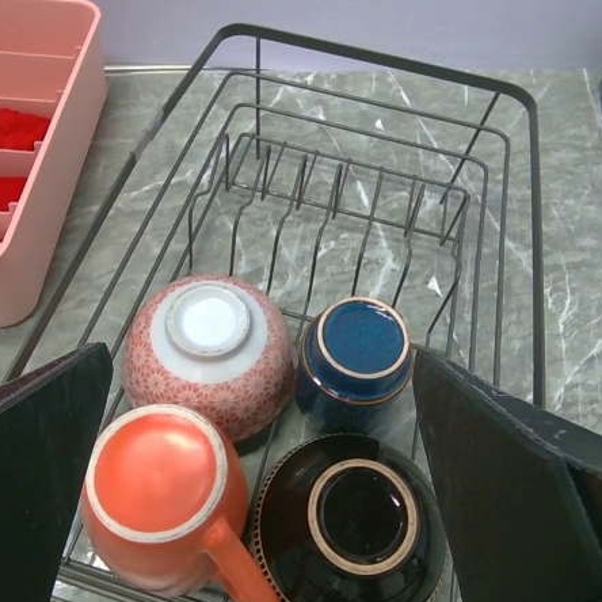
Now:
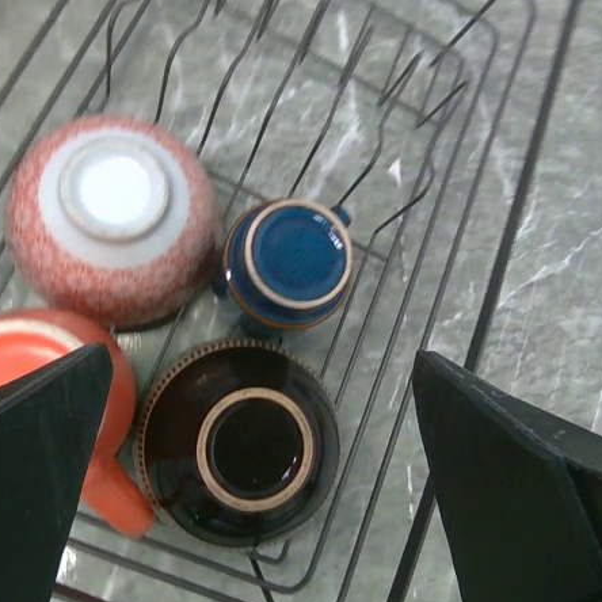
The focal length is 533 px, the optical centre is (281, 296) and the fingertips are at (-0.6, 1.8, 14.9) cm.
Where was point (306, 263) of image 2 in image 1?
[371, 344]
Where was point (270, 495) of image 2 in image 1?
[385, 557]
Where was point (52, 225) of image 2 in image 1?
[162, 357]
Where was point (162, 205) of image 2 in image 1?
[246, 325]
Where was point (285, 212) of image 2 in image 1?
[344, 307]
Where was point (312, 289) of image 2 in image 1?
[380, 362]
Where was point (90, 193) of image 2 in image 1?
[190, 325]
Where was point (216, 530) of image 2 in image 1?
out of view
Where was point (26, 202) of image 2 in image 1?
[141, 345]
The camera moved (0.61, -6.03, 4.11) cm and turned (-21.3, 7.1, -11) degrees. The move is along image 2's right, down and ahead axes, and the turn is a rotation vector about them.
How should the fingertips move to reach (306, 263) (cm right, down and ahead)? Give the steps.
Match in image 1: (371, 344)
Lens distortion: small
Corrected for the turn = (371, 344) rotated by (21.3, -7.1, 11) degrees = (314, 154)
Parallax in y = 154 − 263 = -109 px
Pixels from centre = 154 − 296 = -142 px
Depth = (focal length × move down − pixels from centre × move ahead) / parallax = (533 × (-6.03) − (-142) × 4.11) / (-109) = (-3213.99 − (-583.62)) / (-109) = -2630.37 / (-109) = 24.1 cm
Right of the camera = (x − centre x) × depth / focal length = (306 − 281) × 24.1 / 533 = 1.1 cm
Down from the camera = (y − centre y) × depth / focal length = (263 − 296) × 24.1 / 533 = -1.5 cm
From the fingertips = (right, down, depth) − fingertips = (1.1, -1.5, 24.1) − (-0.6, 1.8, 14.9) = (1.7, -3.3, 9.2) cm
Would the fingertips close on that exact spot? no
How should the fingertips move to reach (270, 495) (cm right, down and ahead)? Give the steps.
Match in image 1: (385, 557)
Lens distortion: small
Corrected for the turn = (385, 557) rotated by (21.3, -7.1, 11) degrees = (282, 347)
Parallax in y = 347 − 495 = -148 px
Pixels from centre = 347 − 296 = 51 px
Depth = (focal length × move down − pixels from centre × move ahead) / parallax = (533 × (-6.03) − 51 × 4.11) / (-148) = (-3213.99 − 209.61) / (-148) = -3423.6 / (-148) = 23.1 cm
Right of the camera = (x − centre x) × depth / focal length = (270 − 281) × 23.1 / 533 = -0.5 cm
Down from the camera = (y − centre y) × depth / focal length = (495 − 296) × 23.1 / 533 = 8.6 cm
From the fingertips = (right, down, depth) − fingertips = (-0.5, 8.6, 23.1) − (-0.6, 1.8, 14.9) = (0.1, 6.8, 8.2) cm
Would the fingertips close on that exact spot? no
